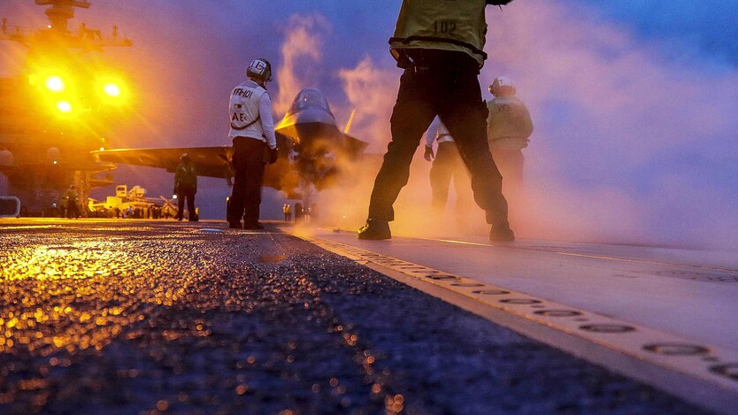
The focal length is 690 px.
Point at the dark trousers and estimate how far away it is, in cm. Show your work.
Position in the image: (458, 116)
Opposite edges: (391, 220), (439, 50)
Apparent size = sqrt((439 - 391)^2 + (220 - 50)^2) = 177 px
Actual size: about 90.0 cm
Depth = focal length * actual size / apparent size = 690 * 90.0 / 177 = 350.8 cm
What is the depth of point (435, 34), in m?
3.383
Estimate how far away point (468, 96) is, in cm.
353.2
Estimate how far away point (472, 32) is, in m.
3.437
